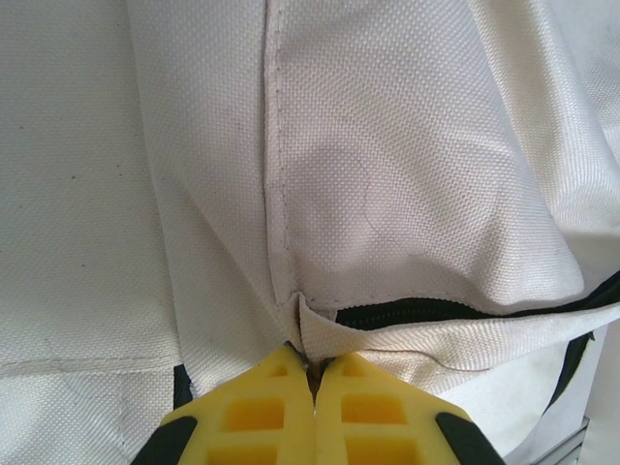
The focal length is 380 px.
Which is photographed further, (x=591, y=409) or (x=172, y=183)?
(x=591, y=409)

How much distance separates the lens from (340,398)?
6.9 cm

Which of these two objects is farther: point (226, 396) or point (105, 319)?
point (105, 319)

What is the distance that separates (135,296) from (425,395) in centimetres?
7.3

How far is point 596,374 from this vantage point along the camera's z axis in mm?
621

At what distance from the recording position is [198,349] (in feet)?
0.336

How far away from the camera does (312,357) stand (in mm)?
86

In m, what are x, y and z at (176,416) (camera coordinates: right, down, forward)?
(-0.023, 0.031, 0.063)

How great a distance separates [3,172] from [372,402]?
0.091 meters

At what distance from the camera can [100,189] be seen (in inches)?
3.58

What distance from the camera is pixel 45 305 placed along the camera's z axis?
0.090 meters

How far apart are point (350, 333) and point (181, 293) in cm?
4.6

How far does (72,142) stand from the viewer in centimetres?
8.7

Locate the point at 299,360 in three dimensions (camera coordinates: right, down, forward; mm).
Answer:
(-2, 29, 85)

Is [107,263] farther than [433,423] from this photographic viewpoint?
Yes

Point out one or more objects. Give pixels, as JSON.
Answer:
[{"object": "black zipper", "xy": [436, 312]}, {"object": "backpack", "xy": [407, 174]}]

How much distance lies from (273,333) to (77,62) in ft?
0.263

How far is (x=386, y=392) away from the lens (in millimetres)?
71
